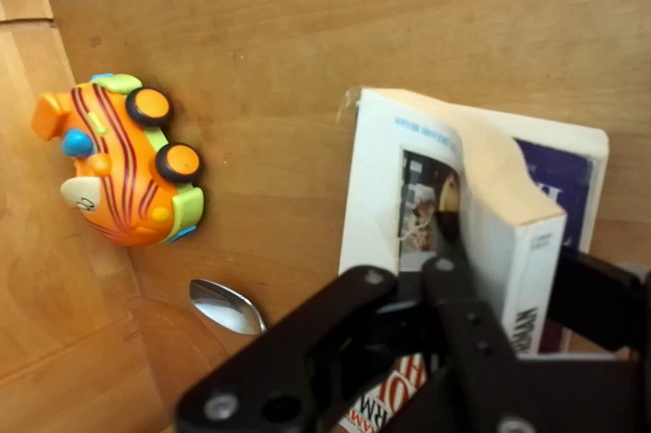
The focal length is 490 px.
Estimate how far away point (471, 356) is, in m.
0.09
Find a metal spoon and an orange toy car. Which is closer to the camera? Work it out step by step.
Metal spoon: pixel (226, 306), depth ≈ 35.6 cm
Orange toy car: pixel (124, 164), depth ≈ 31.6 cm
Depths: 31.6 < 35.6
Closer to the camera: orange toy car
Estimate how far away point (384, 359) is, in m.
0.12
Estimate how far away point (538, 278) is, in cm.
12.1
